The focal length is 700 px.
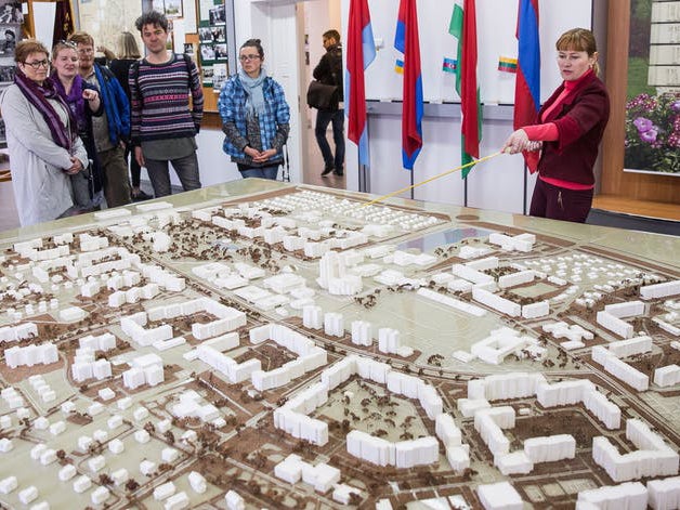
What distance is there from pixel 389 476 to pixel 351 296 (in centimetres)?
129

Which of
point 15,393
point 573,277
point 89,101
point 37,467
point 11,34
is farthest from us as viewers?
point 11,34

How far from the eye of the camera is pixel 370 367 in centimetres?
213

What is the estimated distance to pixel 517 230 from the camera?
3.61 m

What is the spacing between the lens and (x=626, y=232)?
3449mm

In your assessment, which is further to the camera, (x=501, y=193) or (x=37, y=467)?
(x=501, y=193)

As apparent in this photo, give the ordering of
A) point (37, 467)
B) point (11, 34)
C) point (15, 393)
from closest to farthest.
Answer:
point (37, 467)
point (15, 393)
point (11, 34)

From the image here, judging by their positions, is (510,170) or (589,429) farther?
(510,170)

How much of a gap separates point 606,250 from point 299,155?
236 inches

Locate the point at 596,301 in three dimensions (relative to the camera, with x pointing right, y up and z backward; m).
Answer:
(0.96, -0.17, -2.62)

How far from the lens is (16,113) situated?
4.51 metres

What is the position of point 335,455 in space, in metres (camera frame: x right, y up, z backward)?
(-0.01, -0.49, -1.72)

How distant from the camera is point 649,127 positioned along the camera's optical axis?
17.9 feet

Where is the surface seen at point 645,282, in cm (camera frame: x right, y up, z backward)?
(122, -11, -278)

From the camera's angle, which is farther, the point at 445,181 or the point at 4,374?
the point at 445,181

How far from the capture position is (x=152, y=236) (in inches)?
150

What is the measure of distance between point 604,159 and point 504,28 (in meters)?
1.44

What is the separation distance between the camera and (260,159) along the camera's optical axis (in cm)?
573

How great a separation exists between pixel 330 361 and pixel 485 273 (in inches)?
41.3

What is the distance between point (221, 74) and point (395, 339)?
735 centimetres

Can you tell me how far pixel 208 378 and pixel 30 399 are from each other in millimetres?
525

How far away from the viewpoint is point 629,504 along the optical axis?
1467mm

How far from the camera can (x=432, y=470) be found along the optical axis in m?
1.64
